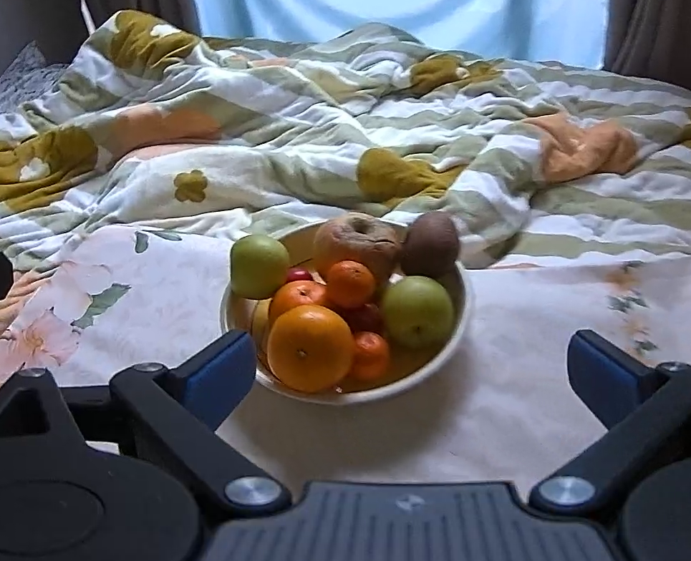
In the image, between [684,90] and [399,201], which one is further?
[684,90]

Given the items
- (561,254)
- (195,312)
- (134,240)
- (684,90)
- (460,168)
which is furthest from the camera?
(684,90)

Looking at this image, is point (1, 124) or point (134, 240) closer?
point (134, 240)

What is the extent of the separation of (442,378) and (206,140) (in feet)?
2.60

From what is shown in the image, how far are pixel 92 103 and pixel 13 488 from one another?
4.119 ft

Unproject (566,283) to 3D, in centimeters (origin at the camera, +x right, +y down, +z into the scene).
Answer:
(19.6, 0.5, 44.9)

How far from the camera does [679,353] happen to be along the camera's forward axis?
36.3 cm

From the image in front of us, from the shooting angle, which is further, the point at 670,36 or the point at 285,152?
the point at 670,36

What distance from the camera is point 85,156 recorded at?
1011 mm

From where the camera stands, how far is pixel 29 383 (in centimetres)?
8.3

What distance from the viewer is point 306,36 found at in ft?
5.11

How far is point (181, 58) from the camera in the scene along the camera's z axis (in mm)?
1069

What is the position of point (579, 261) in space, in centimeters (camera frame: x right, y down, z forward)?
(31.5, -2.1, 67.5)

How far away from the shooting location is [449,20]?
140.3 cm

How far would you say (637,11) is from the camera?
1.09 m

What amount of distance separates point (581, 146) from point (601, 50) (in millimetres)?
718

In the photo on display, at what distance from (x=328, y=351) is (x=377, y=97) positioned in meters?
0.90

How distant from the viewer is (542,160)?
32.71 inches

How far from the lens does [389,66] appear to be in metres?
1.15

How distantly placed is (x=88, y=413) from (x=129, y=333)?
1.278ft

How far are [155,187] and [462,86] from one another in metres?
0.69

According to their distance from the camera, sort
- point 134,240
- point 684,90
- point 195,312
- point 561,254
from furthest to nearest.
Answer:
point 684,90
point 561,254
point 134,240
point 195,312

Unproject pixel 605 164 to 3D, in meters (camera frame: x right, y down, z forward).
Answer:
(0.460, -0.199, 0.853)
